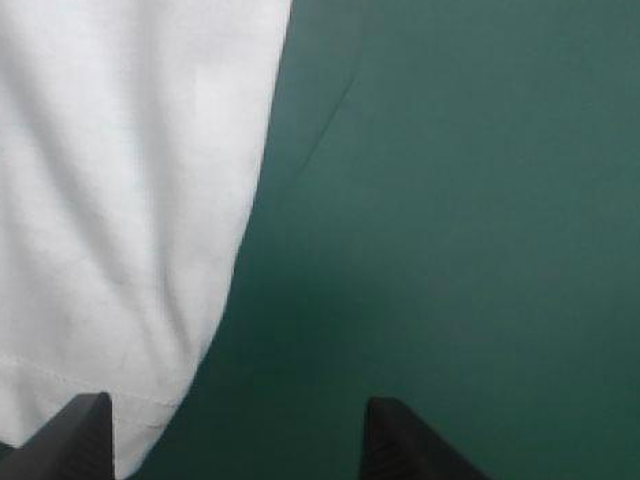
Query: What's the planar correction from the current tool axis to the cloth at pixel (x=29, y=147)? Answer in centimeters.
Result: 5.2cm left, 4.1cm up.
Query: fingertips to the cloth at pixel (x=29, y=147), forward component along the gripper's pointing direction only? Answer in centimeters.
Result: 6.8cm.
